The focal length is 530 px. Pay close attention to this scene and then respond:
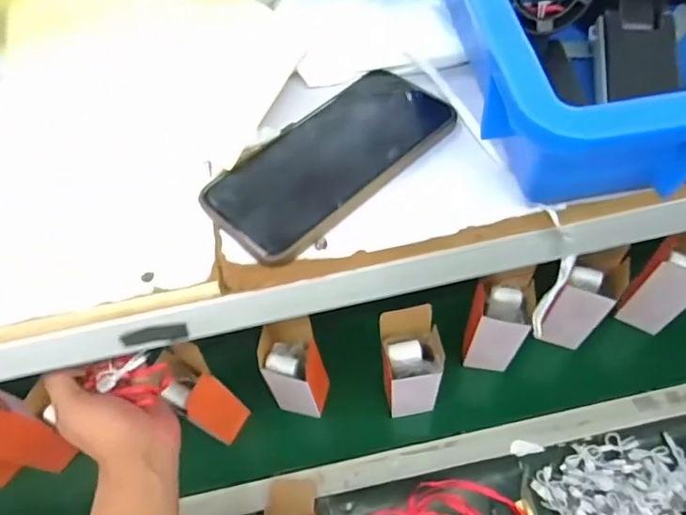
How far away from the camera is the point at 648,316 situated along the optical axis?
0.801 meters

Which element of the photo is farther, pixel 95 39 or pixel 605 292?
pixel 605 292

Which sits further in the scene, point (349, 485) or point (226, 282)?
point (349, 485)

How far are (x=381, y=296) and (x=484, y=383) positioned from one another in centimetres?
61.5

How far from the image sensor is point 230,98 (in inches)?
13.62

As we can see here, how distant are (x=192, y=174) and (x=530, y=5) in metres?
0.224

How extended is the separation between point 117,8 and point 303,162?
162 mm

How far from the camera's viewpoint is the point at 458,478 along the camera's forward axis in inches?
28.57

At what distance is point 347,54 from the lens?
363 millimetres

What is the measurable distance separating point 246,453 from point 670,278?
64.7 centimetres

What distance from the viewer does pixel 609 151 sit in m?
0.280

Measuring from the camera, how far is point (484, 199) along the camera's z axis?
30.7 centimetres

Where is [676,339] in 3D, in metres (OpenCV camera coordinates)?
(0.547, 0.135, 0.868)

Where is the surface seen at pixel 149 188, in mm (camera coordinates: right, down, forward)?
(-125, -45, 343)

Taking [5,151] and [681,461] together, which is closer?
[5,151]

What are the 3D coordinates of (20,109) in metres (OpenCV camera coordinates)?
(-0.203, -0.093, 0.333)

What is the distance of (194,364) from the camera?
682 mm

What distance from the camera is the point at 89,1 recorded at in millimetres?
343

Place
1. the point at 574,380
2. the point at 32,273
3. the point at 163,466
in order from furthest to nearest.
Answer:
the point at 574,380 > the point at 163,466 > the point at 32,273

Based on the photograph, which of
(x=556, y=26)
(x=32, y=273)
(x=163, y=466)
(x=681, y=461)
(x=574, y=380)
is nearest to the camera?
(x=556, y=26)

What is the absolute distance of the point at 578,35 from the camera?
1.085ft

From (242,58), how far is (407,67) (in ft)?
0.364

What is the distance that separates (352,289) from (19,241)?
0.211 meters
